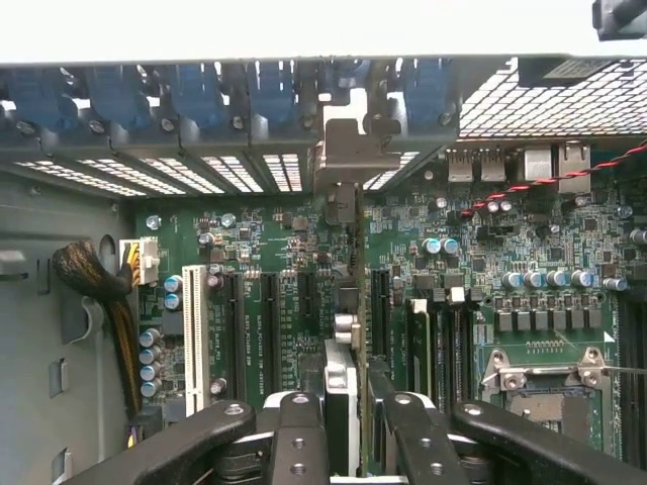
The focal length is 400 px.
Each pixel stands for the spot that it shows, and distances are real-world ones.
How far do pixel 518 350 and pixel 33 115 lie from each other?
24.6 cm

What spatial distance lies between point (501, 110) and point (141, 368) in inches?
8.62

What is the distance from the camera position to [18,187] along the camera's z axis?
144mm

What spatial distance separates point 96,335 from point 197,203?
0.085 m

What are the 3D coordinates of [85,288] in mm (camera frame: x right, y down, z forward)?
(-95, 16, 157)

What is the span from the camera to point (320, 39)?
0.252ft

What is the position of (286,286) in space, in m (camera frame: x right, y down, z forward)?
(-0.020, 0.022, 0.226)

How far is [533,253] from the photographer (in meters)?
0.230

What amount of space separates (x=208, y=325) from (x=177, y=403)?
0.046m

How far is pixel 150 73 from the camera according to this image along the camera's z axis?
0.108 meters

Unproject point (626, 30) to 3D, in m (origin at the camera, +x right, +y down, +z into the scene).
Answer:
(0.060, -0.043, 0.078)

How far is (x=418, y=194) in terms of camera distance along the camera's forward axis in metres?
0.228

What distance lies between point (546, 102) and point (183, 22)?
0.430 feet

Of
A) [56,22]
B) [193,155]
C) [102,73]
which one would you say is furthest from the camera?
[193,155]

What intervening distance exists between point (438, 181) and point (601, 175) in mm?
98

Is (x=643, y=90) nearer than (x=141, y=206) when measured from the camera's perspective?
Yes

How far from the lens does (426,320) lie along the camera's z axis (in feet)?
0.648

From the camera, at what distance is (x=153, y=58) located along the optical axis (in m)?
0.076

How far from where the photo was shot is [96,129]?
0.377ft

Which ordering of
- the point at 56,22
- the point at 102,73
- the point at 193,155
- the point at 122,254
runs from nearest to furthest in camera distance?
1. the point at 56,22
2. the point at 102,73
3. the point at 193,155
4. the point at 122,254

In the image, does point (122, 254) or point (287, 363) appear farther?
point (287, 363)

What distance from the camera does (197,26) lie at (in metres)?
0.076

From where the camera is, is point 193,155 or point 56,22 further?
point 193,155
